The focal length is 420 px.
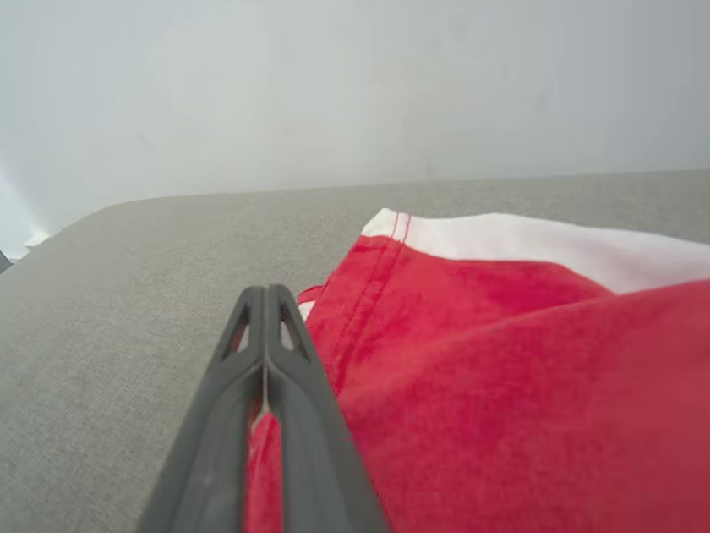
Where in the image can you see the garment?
[542, 375]

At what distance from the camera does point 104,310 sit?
318 mm

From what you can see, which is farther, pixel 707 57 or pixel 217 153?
pixel 217 153

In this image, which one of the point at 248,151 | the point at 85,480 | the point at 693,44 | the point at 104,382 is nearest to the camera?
the point at 85,480

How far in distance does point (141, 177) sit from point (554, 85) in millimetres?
625

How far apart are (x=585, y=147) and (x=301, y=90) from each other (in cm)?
31.9

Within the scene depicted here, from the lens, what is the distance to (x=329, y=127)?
1.764 ft

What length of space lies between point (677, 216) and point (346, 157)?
0.363m

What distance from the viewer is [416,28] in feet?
1.475

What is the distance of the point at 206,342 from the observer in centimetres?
24.8

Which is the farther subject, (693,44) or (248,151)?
(248,151)

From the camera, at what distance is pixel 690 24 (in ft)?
1.274

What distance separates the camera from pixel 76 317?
32.1 centimetres

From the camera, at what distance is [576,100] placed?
445mm

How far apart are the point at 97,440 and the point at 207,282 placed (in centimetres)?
14.3

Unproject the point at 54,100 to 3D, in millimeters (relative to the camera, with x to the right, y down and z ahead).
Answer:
(-529, -299, 658)

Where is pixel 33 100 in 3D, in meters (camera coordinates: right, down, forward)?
(-0.589, -0.311, 0.676)

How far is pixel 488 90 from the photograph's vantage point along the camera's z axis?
0.463m
